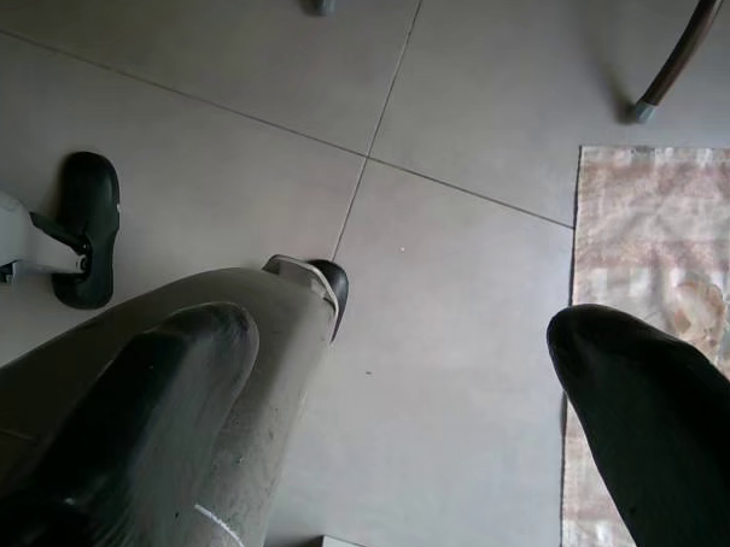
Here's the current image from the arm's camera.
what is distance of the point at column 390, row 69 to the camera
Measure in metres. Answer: Its depth is about 0.605 m.
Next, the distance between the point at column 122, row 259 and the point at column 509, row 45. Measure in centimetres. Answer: 55.6 cm or so.
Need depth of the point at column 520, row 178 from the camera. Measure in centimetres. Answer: About 62.1 cm from the camera.
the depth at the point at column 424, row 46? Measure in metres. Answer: It's 0.603 m away.
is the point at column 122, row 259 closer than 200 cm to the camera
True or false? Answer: True.
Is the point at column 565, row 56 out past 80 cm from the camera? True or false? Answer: False.
